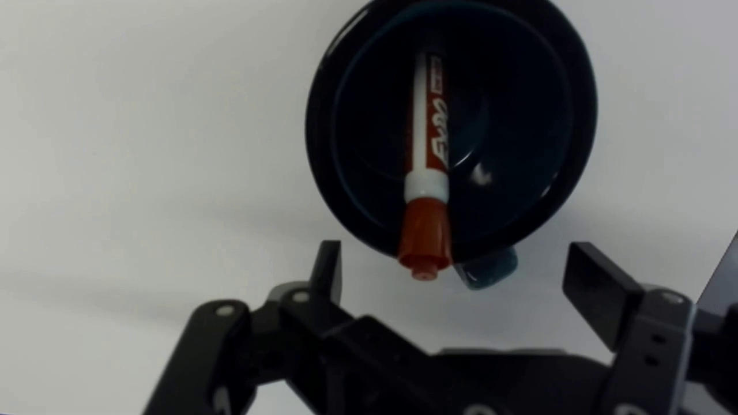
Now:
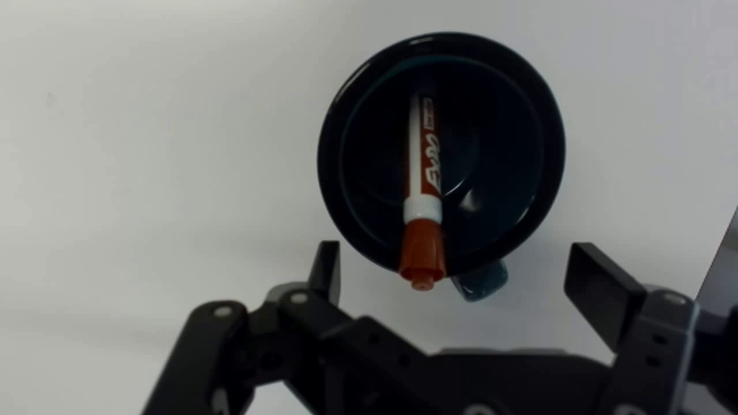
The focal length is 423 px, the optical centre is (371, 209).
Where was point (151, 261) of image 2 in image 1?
[123, 235]
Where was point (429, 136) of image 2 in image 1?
[436, 101]
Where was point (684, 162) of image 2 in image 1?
[711, 139]
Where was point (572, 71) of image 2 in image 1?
[598, 31]
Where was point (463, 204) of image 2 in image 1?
[472, 179]
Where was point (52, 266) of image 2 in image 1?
[11, 237]
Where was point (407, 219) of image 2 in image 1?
[408, 197]
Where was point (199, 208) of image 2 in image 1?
[174, 177]
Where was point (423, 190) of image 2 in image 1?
[428, 164]
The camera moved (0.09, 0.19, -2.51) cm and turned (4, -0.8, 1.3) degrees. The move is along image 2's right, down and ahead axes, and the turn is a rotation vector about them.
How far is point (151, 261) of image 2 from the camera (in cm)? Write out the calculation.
Same point in image 1: (123, 235)
Lens distortion: small
Without the rotation = (123, 235) rotated by (-4, 0.8, -1.3) degrees = (130, 270)
Shift in x = 130 - 151 = -21 px
Pixels from centre = 130 - 371 = -241 px
Depth = (focal length * move right - pixels from centre * move ahead) / shift = (423 * 0.09 - (-241) * (-2.51)) / (-21) = (38.07 - 604.91) / (-21) = -566.84 / (-21) = 27.0 cm
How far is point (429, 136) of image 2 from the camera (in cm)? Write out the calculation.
Same point in image 1: (436, 101)
Lens distortion: small
Without the rotation = (436, 101) rotated by (-4, 0.8, -1.3) degrees = (439, 130)
Shift in x = 439 - 429 = 10 px
Pixels from centre = 439 - 371 = 68 px
Depth = (focal length * move right - pixels from centre * move ahead) / shift = (423 * 0.09 - 68 * (-2.51)) / 10 = (38.07 - (-170.68)) / 10 = 208.75 / 10 = 20.9 cm
